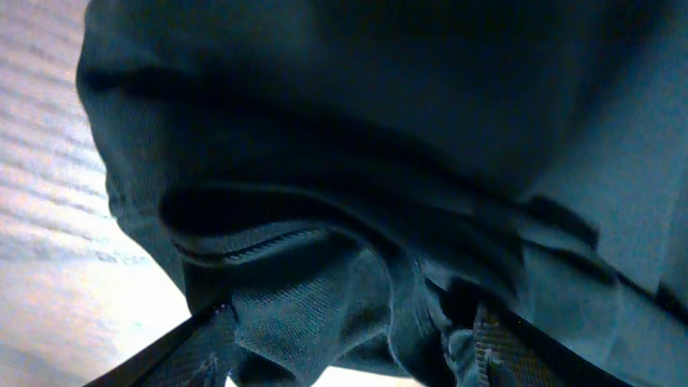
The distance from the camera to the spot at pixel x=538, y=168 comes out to 12.0 centimeters.
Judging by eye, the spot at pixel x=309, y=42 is 9.7 centimeters from the camera.
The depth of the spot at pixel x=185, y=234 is 9.4 centimeters.
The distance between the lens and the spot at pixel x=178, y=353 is 6.7 centimeters.
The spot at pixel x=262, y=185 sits 10.0 centimeters from the camera.
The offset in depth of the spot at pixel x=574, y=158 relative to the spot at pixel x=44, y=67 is 2.5 centimeters.
